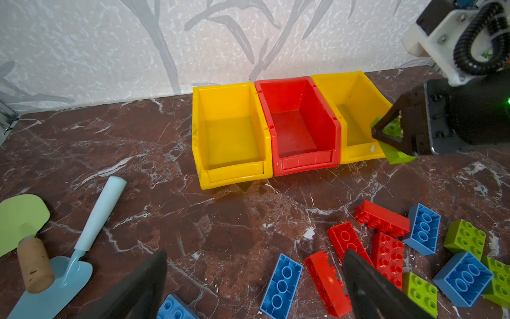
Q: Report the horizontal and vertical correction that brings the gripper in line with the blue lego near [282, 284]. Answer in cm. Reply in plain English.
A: Roughly 3.6 centimeters right and 14.9 centimeters down.
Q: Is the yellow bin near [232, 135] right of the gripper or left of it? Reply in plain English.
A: From what I can see, left.
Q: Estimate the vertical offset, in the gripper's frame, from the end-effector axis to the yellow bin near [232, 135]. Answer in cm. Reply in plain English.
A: It's 4.3 centimeters down in the gripper's frame.
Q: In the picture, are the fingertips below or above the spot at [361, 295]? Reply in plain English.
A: In the picture, the fingertips are above the spot at [361, 295].
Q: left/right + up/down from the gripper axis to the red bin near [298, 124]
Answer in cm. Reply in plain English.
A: Shift 9.9 centimeters right and 2.9 centimeters down.
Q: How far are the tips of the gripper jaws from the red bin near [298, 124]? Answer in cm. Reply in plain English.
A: 34.3 centimeters.
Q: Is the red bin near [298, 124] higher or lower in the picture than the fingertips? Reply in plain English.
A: The red bin near [298, 124] is higher in the picture.
